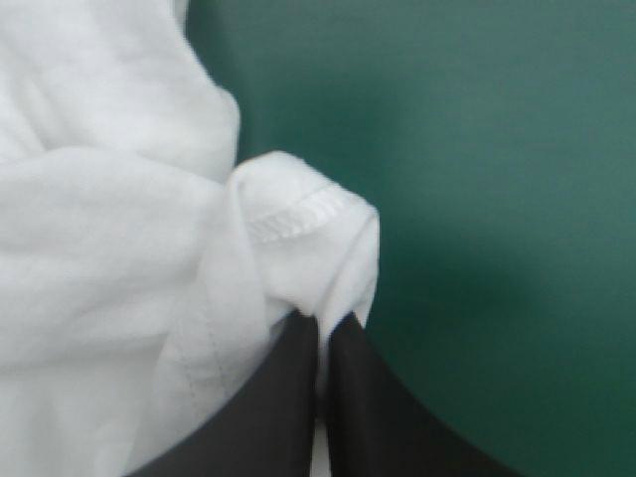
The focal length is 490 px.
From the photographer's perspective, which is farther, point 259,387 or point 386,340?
point 386,340

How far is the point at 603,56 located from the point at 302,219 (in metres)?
0.079

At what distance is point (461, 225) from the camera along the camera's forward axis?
126mm

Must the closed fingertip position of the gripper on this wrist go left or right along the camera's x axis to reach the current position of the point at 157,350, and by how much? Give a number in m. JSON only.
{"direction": "left", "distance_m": 0.044}

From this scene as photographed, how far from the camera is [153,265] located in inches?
4.87

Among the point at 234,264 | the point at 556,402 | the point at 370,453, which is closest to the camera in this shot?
the point at 370,453

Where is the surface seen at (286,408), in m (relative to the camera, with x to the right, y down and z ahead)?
(-0.005, 0.030, 0.077)

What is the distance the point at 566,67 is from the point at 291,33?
65 millimetres

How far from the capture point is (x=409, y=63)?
11.6 centimetres

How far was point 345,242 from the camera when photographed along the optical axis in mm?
113

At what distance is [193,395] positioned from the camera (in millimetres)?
123

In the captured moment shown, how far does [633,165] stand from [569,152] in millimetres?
16

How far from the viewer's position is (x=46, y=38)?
11.8cm

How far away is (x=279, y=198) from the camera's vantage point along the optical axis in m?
0.114

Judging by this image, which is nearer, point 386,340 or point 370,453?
point 370,453

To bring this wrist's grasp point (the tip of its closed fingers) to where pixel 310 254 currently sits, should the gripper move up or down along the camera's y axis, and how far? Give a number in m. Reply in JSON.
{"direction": "up", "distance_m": 0.023}

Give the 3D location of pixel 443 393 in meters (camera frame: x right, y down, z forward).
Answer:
(0.035, 0.049, 0.137)

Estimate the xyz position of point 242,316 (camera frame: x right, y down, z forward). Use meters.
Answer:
(-0.017, 0.024, 0.116)

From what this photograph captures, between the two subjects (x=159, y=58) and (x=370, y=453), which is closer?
(x=370, y=453)

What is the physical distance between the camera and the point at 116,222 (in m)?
0.119

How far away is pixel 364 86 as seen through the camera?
0.118 m

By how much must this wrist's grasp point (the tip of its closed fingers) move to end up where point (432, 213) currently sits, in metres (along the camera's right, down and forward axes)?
(0.028, -0.033, 0.003)

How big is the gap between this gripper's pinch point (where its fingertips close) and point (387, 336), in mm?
21

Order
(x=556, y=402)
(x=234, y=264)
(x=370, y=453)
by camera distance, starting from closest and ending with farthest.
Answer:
(x=370, y=453), (x=234, y=264), (x=556, y=402)

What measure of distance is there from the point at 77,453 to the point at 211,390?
53mm

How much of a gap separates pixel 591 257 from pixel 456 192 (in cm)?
3.9

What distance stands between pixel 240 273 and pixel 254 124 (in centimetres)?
3.7
